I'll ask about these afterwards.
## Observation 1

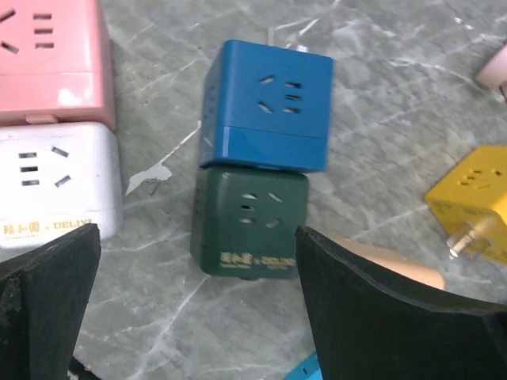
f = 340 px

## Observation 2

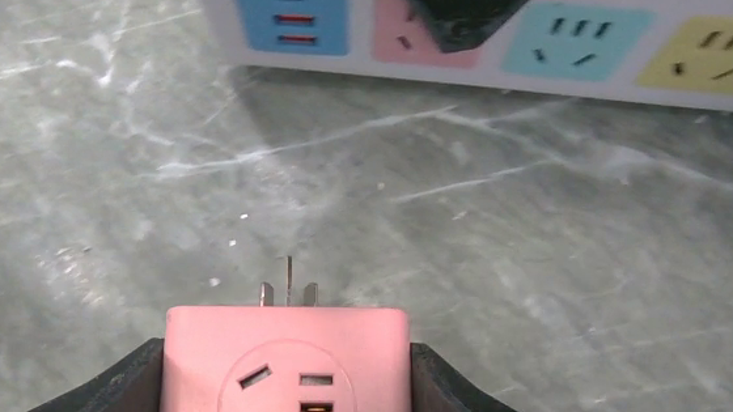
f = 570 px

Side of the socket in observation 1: right.
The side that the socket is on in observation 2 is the right.
